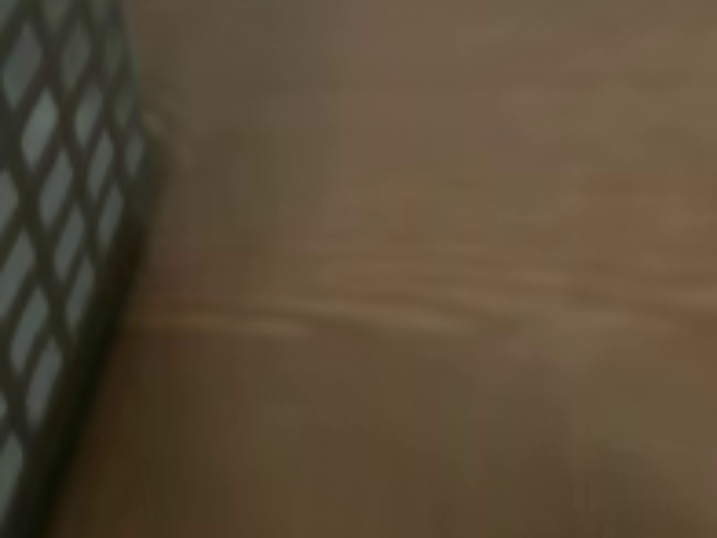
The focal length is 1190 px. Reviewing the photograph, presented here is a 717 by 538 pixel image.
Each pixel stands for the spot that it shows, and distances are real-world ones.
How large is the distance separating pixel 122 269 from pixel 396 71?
16.3 centimetres

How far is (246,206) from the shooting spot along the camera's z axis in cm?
49.2

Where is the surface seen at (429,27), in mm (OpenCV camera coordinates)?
(35, -116, 564)

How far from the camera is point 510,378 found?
1.350ft

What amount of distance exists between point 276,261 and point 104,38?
113 mm

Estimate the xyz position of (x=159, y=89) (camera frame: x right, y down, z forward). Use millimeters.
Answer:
(-91, -84, 558)

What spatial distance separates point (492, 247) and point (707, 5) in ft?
0.610

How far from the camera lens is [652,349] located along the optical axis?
410 millimetres

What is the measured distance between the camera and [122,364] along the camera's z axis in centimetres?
44.3

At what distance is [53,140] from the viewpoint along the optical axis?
0.361 metres

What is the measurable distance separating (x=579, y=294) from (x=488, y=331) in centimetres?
3.7

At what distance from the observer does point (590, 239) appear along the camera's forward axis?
451 mm

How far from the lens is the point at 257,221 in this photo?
48.6cm

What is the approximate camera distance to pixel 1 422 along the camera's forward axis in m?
0.344

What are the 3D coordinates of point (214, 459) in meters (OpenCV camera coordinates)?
(-0.046, 0.061, 0.409)

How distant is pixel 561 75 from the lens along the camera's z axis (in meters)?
0.522

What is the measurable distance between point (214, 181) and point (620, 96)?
0.581ft
